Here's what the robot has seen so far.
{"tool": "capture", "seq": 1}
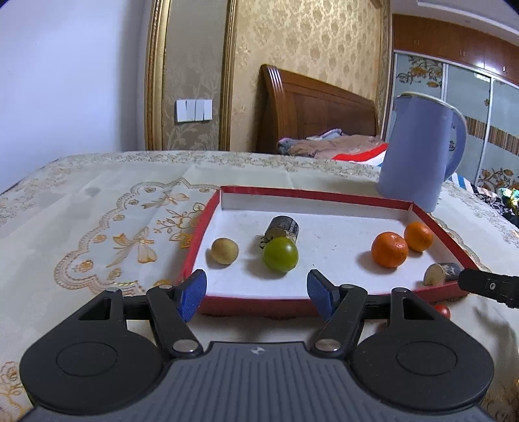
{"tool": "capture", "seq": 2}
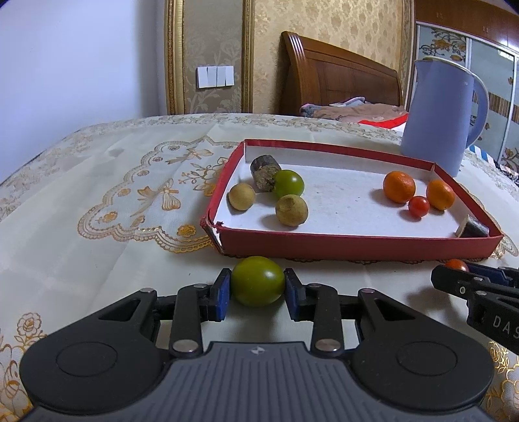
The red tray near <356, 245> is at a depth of 17.5 cm.
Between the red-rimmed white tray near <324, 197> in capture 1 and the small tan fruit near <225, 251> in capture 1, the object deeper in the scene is the red-rimmed white tray.
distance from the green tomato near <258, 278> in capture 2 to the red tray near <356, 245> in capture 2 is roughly 8.7 cm
